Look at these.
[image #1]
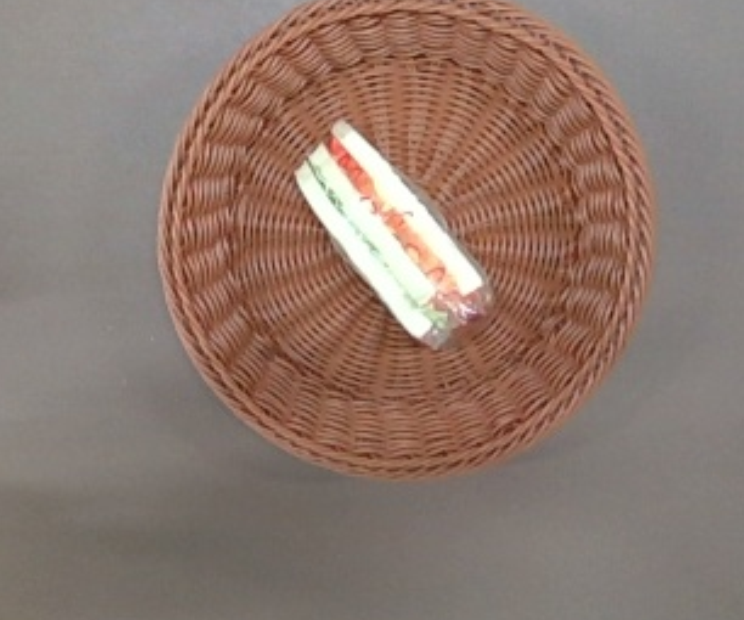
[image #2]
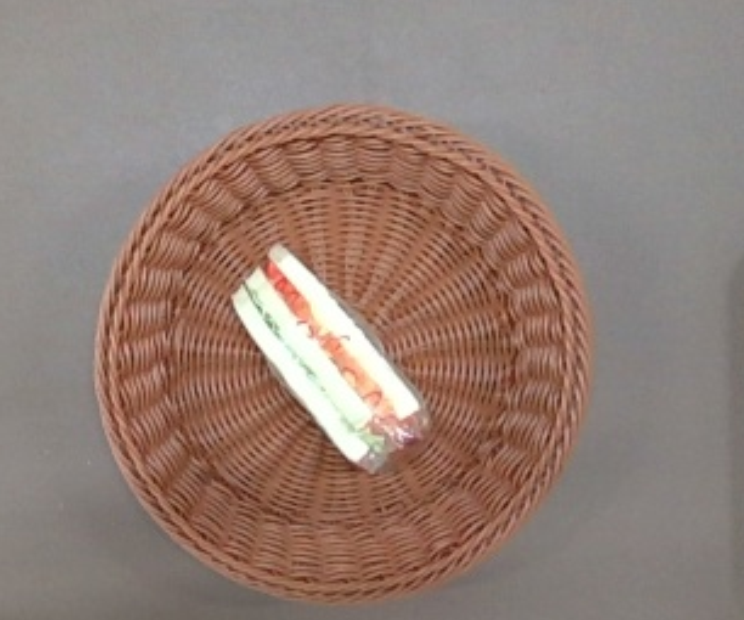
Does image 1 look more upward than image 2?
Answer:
no
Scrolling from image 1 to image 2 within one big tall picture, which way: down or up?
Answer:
up
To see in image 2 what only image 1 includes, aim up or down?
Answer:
down
